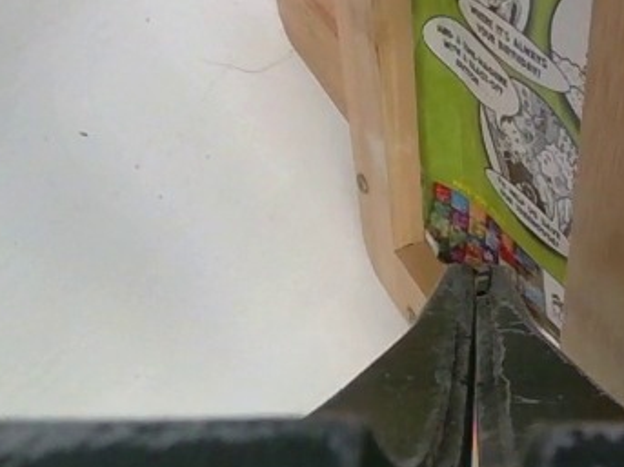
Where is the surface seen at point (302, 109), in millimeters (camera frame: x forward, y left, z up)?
(300, 2, 47)

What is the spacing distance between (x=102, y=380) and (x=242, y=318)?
4.8 centimetres

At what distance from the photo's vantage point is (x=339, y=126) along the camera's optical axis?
301 mm

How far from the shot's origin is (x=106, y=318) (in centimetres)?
28.2

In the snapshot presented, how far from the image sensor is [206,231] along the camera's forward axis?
290mm

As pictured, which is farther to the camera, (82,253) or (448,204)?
(82,253)

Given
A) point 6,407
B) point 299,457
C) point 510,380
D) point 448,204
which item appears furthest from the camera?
point 6,407

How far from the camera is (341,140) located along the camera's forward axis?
0.988 ft

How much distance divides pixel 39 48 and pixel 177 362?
4.60 inches

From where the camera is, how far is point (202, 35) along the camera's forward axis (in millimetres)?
297

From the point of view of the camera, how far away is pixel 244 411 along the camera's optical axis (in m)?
0.285

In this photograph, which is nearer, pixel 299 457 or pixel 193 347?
pixel 299 457

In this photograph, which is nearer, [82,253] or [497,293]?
[497,293]

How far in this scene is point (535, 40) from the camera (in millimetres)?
148

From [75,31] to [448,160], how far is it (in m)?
0.156

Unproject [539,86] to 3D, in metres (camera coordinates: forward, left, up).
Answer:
(0.154, -0.046, 0.030)

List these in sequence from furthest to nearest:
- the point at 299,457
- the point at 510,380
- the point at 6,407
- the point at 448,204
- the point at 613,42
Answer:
the point at 6,407 → the point at 448,204 → the point at 613,42 → the point at 510,380 → the point at 299,457

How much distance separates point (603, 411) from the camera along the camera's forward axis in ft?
0.255

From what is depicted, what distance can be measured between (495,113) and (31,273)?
0.174 meters

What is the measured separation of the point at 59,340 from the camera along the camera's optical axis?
0.279m

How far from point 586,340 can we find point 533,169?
0.133 ft

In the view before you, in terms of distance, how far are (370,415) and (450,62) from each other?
0.382 ft

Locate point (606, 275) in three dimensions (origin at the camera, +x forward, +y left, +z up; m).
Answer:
(0.136, -0.054, -0.008)
